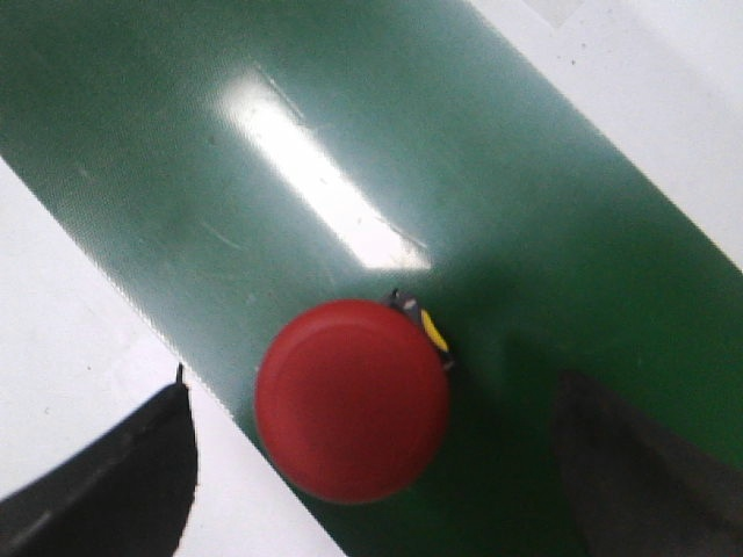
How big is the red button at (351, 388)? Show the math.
Real span ~ 4.0 cm
Endpoints: (351, 301), (351, 503)
Span in the image = 503 - 301 = 202 px
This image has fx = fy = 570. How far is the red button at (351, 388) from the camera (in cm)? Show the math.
Distance = focal length * real span / span in the image = 570 * 4.0 / 202 = 11.3 cm
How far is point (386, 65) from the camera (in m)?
0.185
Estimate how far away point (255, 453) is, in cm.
25.7
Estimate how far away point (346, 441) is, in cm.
11.4
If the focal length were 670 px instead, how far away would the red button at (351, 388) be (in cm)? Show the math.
Distance = focal length * real span / span in the image = 670 * 4.0 / 202 = 13.3 cm
